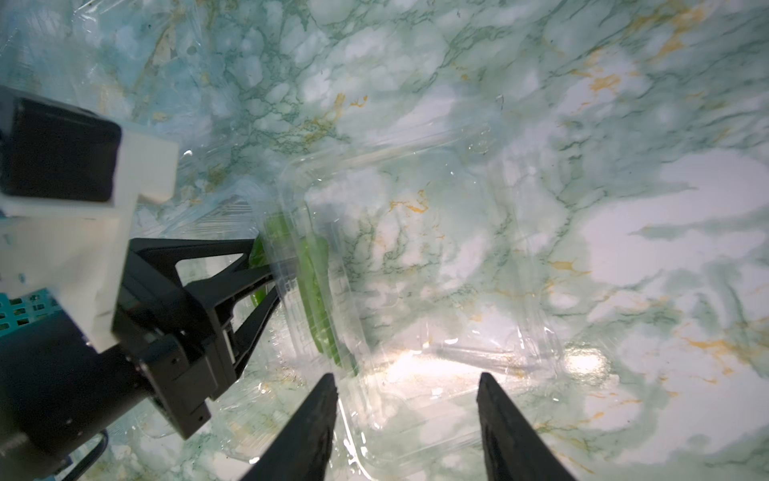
Prompt: How far ahead along the tool axis is the container at pixel (409, 299) from the TCP? Give it in mm.
Response: 89

